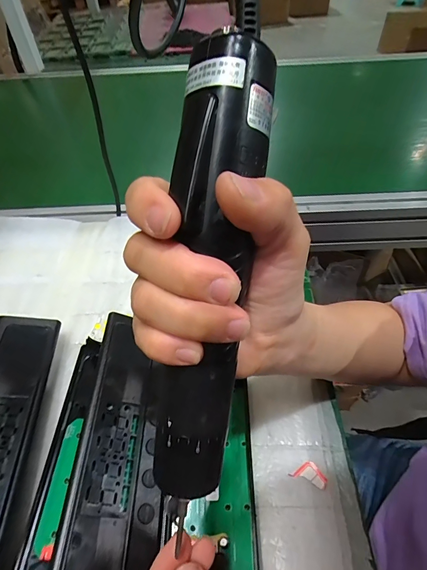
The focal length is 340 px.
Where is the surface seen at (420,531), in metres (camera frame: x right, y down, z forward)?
(0.197, 0.235, 0.327)

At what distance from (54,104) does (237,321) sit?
1141 mm

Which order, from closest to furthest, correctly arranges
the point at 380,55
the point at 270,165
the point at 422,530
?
the point at 422,530, the point at 380,55, the point at 270,165

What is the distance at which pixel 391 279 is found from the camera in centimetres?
121.5

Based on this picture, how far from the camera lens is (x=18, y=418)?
27.1 cm

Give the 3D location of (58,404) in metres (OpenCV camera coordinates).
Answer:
(-0.145, 0.111, 0.320)

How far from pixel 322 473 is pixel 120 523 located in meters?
0.155

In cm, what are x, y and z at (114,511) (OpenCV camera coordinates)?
(-6.7, 15.3, 23.3)

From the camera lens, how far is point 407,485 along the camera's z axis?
1.217 feet

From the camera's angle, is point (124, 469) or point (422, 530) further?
point (422, 530)

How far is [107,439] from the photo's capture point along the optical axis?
254 millimetres

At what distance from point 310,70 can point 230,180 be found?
0.988 meters

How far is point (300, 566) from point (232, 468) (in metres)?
0.075

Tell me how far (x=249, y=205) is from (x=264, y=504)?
243mm

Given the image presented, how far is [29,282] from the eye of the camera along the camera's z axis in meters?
0.419

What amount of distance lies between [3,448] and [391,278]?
4.081ft

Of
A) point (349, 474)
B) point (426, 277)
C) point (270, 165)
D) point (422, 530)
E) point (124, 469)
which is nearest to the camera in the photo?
point (124, 469)

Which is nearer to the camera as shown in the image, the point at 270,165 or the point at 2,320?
the point at 2,320

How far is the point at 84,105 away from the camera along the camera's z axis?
94.5 cm

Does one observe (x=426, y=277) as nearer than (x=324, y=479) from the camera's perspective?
No

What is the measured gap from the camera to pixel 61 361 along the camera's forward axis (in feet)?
1.144

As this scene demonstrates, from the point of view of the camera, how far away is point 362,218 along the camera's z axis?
1.656ft

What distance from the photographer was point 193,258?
5.17 inches
